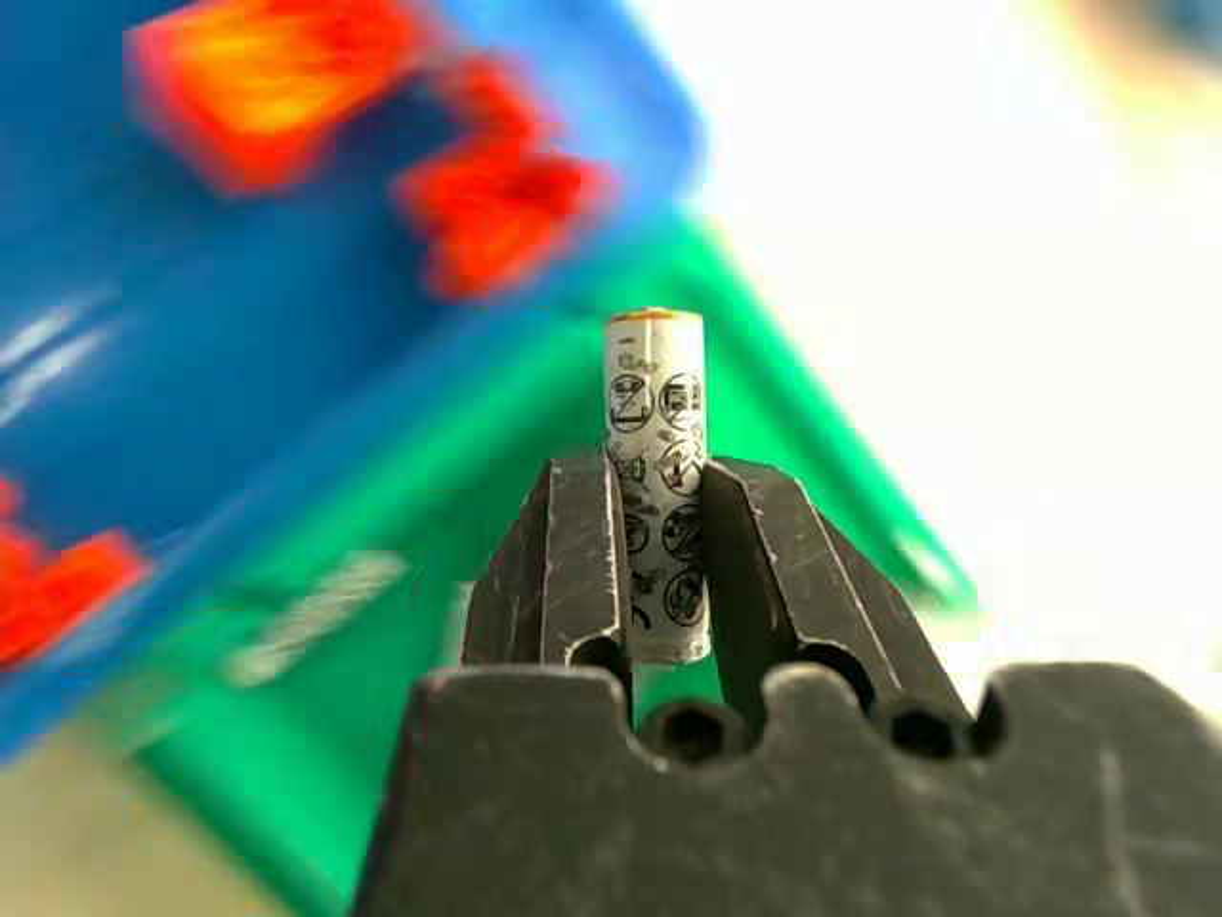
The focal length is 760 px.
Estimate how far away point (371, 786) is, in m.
0.189
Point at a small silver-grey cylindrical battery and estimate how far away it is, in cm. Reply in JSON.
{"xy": [653, 490], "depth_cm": 10.3}
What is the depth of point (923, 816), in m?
0.047
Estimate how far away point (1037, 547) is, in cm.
26.4
